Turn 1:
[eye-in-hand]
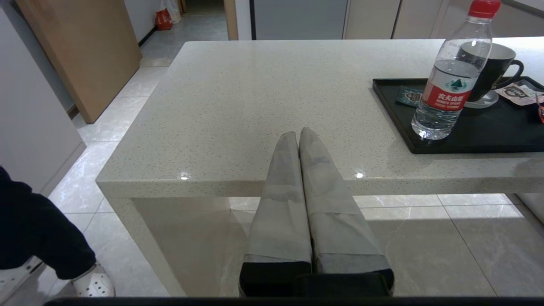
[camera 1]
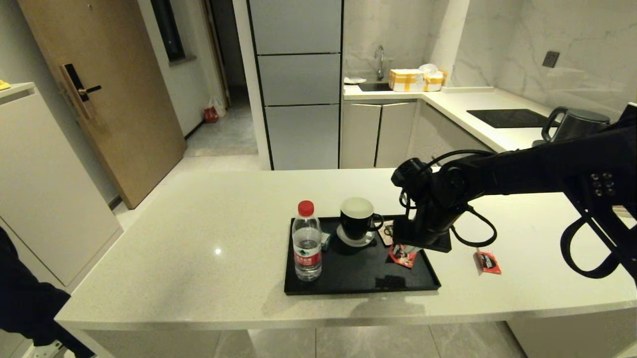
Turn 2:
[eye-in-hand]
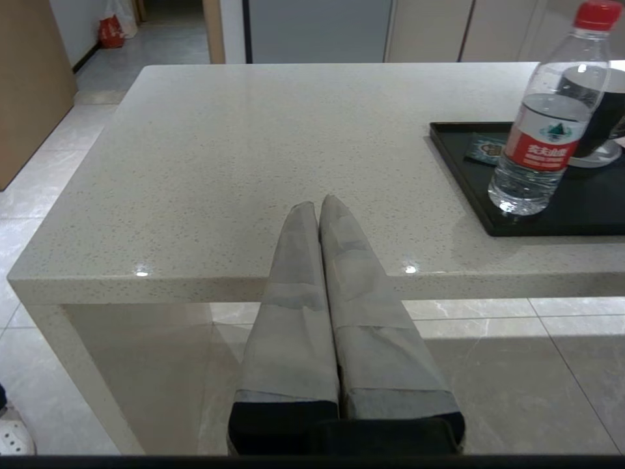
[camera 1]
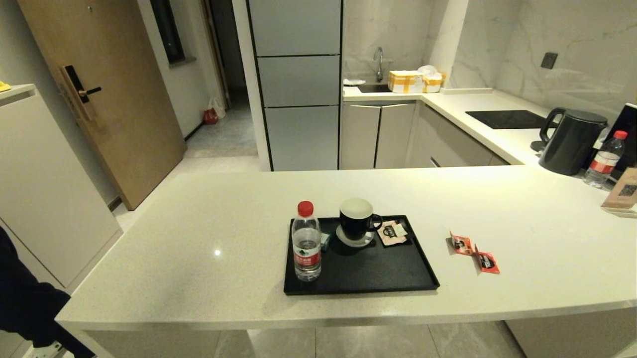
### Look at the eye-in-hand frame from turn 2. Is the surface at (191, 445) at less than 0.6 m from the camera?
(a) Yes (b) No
b

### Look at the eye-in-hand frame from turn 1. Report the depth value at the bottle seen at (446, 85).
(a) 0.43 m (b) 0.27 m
a

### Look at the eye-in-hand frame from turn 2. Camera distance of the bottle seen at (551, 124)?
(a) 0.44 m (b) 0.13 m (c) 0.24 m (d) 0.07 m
a

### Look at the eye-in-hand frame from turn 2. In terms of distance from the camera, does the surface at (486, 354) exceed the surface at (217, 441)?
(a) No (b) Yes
b

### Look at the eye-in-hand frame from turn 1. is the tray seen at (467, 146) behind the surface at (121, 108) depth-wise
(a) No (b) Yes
a

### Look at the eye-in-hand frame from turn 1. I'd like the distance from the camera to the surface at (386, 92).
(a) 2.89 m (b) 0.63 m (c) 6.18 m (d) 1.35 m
b

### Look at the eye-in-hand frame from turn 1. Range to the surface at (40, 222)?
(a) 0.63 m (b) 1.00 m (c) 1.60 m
b

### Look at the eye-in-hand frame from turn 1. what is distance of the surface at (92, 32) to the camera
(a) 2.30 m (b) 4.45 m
a

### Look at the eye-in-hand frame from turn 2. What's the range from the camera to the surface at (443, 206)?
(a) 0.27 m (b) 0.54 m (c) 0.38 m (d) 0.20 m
b

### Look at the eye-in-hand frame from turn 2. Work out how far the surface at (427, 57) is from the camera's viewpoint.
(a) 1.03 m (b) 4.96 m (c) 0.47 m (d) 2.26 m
d

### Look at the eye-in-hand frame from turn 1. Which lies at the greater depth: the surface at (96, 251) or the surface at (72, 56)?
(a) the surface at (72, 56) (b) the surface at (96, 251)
a

